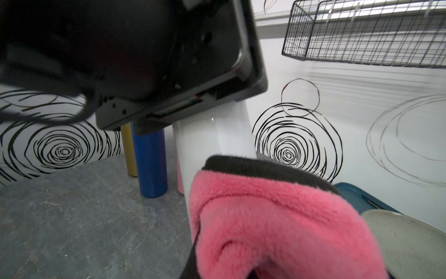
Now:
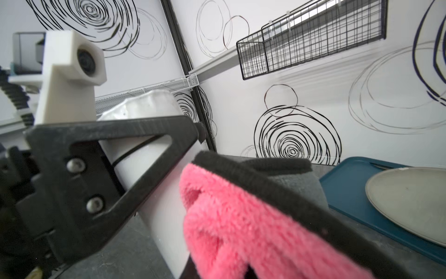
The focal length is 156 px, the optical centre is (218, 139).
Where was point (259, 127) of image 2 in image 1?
[263, 117]
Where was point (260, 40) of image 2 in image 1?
[313, 17]
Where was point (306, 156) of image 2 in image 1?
[300, 165]
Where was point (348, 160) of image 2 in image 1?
[341, 185]
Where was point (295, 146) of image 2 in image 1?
[293, 151]
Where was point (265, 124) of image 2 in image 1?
[272, 117]
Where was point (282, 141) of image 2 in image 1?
[282, 141]
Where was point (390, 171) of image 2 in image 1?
[383, 211]
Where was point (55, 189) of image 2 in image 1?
moved
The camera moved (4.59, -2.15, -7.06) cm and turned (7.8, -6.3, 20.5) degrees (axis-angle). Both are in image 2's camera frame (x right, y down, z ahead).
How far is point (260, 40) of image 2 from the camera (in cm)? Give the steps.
Match in image 1: (313, 17)
Lens distortion: small, but non-square pixels can throw off triangulation
Estimated depth ≈ 49.7 cm
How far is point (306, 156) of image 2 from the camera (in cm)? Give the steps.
Match in image 1: (300, 165)
Lens distortion: small
Without the rotation = (300, 165) rotated by (-7.8, 6.3, -20.5) degrees = (333, 153)
Shift in x = 333 − 306 = 27 px
Pixels from centre = 333 − 218 = 115 px
Depth = (focal length × move right − pixels from centre × move ahead) / shift = (156 × 4.59 − 115 × (-7.06)) / 27 = (716.04 − (-811.9)) / 27 = 1527.94 / 27 = 56.6 cm
